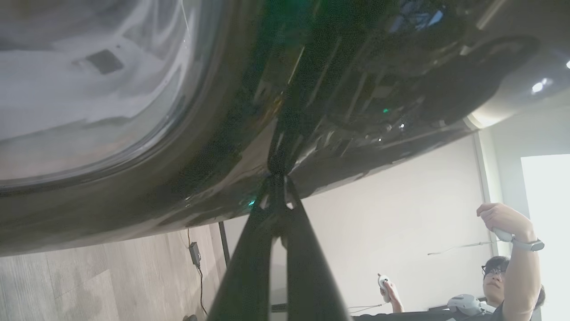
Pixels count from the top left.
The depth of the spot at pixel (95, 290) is 0.700 m.
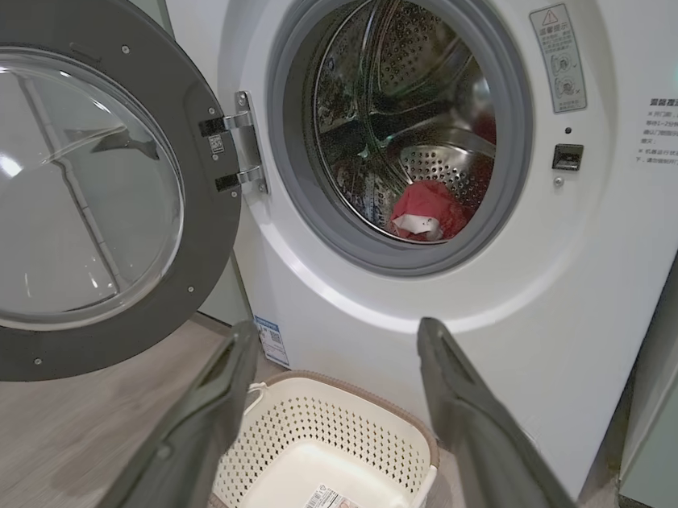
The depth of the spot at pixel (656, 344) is 0.394 m.
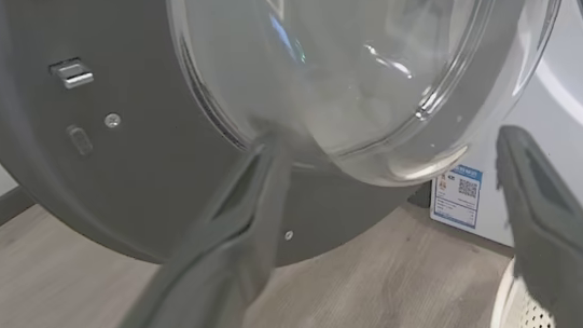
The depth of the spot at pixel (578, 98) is 0.566 m.
